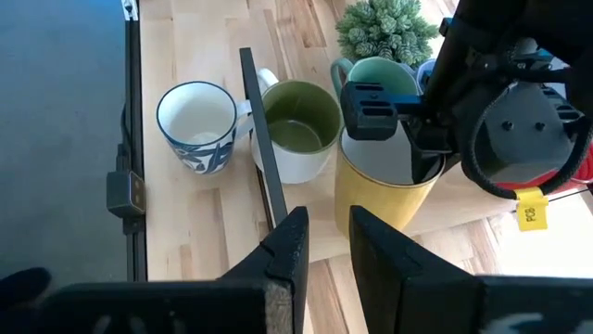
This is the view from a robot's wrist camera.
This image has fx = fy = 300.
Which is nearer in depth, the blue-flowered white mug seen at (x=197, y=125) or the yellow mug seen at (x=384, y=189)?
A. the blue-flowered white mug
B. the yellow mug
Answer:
B. the yellow mug
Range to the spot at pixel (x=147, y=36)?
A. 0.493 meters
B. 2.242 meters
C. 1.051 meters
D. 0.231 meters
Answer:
A. 0.493 meters
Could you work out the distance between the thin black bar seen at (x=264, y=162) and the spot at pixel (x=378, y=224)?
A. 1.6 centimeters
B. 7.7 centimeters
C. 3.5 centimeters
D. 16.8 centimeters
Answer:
D. 16.8 centimeters
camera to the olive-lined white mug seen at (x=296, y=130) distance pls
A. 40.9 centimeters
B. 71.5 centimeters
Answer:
A. 40.9 centimeters
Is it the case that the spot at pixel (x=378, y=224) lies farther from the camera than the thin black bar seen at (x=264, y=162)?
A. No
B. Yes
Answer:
A. No
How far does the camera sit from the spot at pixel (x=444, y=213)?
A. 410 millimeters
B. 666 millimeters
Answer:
A. 410 millimeters
